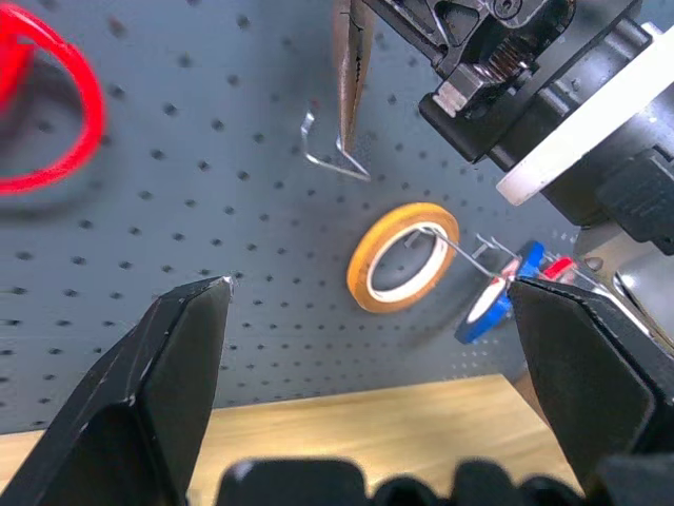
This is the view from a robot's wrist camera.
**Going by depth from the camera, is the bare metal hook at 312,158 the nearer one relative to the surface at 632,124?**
No

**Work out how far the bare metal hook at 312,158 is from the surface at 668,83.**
Around 18.7 cm, point to point.

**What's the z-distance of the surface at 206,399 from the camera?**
Roughly 8.6 cm from the viewpoint.

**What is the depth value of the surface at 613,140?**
Roughly 10.2 cm.

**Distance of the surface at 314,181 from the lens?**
The camera is 26.6 cm from the surface at 314,181.

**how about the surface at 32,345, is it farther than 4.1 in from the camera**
Yes

